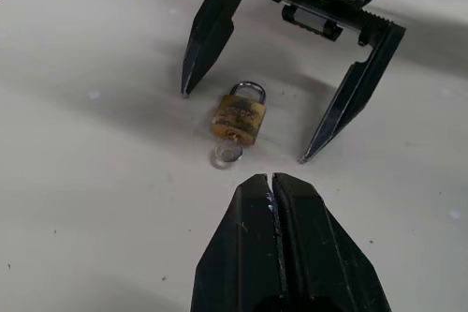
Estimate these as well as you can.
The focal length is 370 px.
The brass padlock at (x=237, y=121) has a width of 2.2 centimeters.
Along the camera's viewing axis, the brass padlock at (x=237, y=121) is 17.3 centimeters out.
